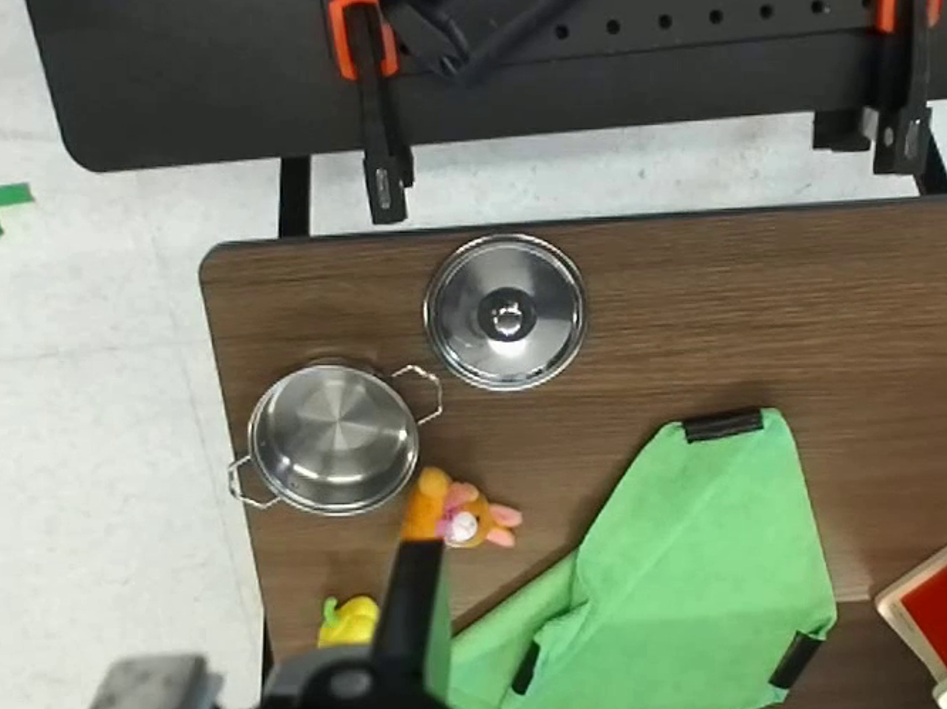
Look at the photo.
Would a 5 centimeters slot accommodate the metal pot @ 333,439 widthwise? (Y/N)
N.
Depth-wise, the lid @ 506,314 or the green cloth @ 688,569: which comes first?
The lid.
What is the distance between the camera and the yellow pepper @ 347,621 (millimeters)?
About 726 millimeters.
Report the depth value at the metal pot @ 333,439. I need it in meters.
About 0.678 meters.
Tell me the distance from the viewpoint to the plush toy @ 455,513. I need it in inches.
About 27.3 inches.
